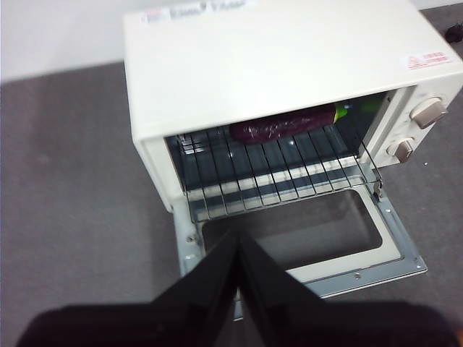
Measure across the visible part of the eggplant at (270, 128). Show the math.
Physical span ≈ 14.5 cm
Opposite edges: (231, 136), (335, 115)
Span in pixels = sqrt((335 - 231)^2 + (136 - 115)^2) = 106 px
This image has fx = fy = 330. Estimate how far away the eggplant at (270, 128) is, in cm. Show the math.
Distance from the camera = focal length * physical span / span in pixels = 330 * 14.5 / 106 = 45.1 cm
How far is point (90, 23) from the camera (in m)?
0.605
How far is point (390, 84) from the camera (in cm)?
33.5
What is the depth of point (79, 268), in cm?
45.6
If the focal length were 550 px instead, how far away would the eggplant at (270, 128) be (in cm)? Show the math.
Distance from the camera = focal length * physical span / span in pixels = 550 * 14.5 / 106 = 75.2 cm
